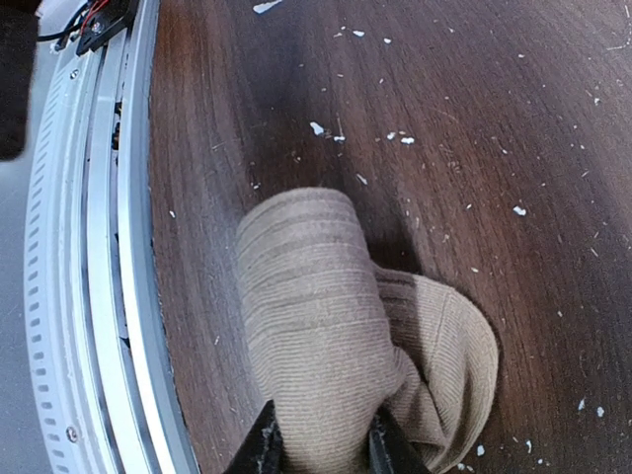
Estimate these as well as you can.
Please report the distance between the lens and the point at (567, 424).
a. 8.4 centimeters b. 4.6 centimeters c. 2.5 centimeters
Answer: a.
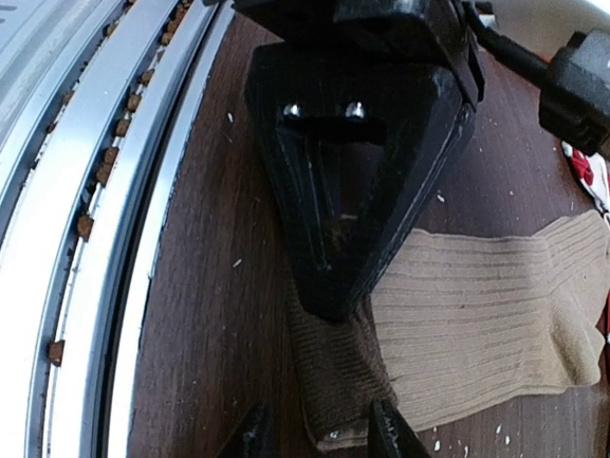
Please report the distance between the lens and the point at (428, 240).
a. 15.4 centimeters b. 24.1 centimeters
Answer: a.
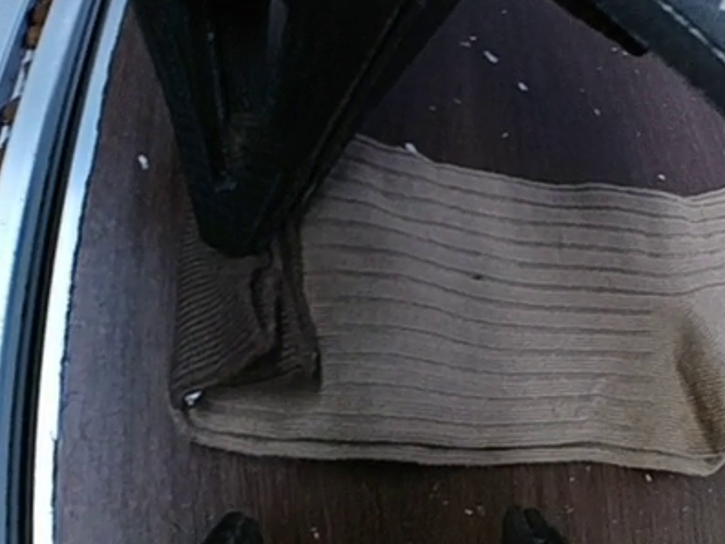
Please report the distance between the lens and the point at (724, 415).
a. 35.3 centimeters b. 7.4 centimeters c. 77.2 centimeters d. 16.1 centimeters
Answer: d.
